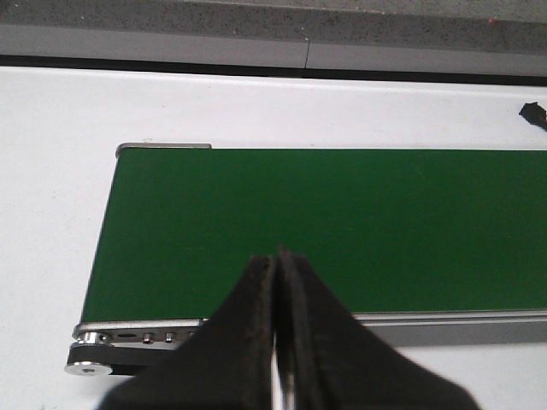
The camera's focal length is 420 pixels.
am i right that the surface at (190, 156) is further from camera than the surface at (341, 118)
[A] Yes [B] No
B

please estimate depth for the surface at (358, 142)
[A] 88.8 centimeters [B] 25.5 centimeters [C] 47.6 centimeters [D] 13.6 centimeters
C

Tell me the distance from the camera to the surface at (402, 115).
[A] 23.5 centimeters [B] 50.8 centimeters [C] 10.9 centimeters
B

